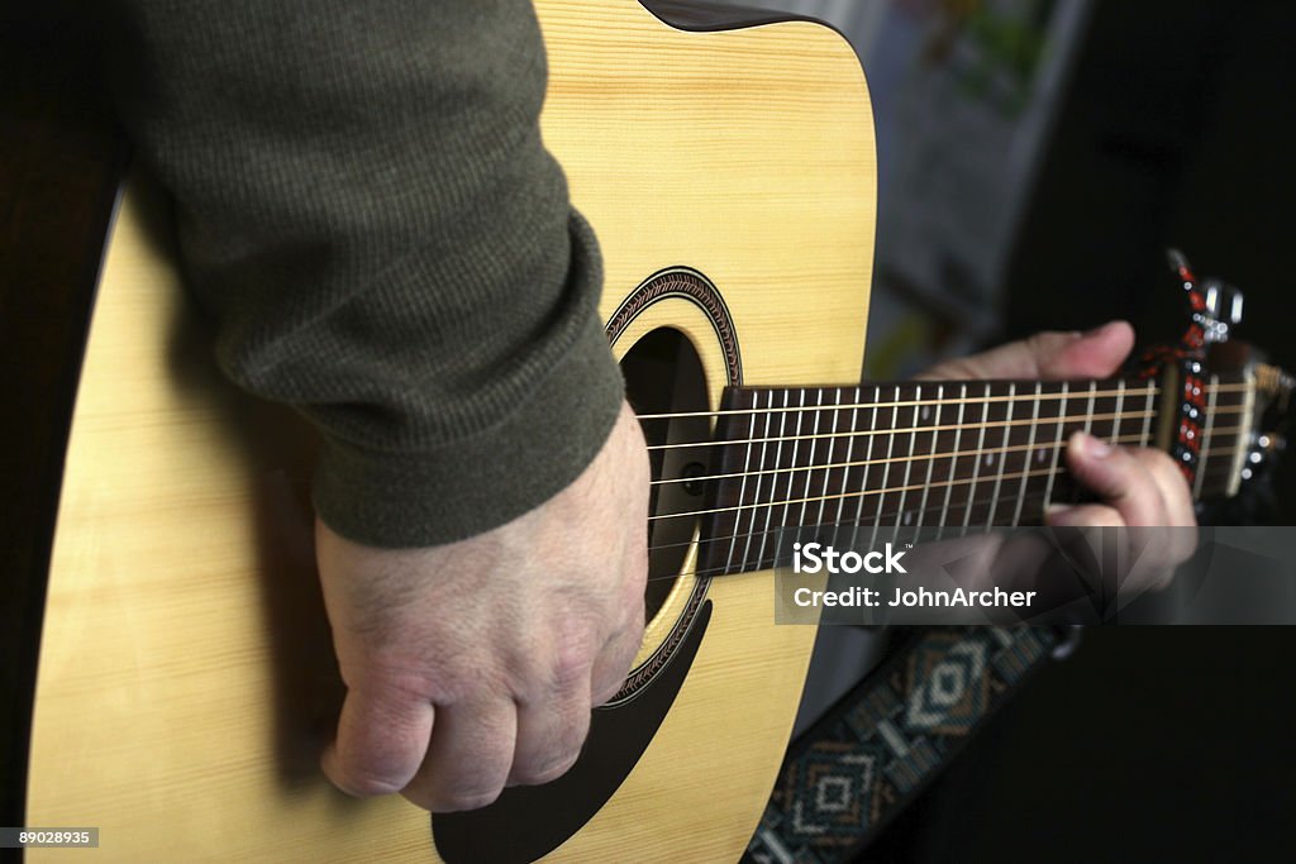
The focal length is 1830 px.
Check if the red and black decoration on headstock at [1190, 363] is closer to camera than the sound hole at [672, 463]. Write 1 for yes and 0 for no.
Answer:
0
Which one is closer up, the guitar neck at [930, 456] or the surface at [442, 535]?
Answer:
The surface at [442, 535] is in front.
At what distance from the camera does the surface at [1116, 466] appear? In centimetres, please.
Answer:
I'd say 66.6 centimetres.
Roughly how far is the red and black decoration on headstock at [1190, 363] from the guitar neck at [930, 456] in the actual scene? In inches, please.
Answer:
About 5.4 inches, straight-line.
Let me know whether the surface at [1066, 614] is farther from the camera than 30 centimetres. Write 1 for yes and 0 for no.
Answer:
1
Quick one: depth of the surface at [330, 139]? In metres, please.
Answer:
Close to 0.407 metres.
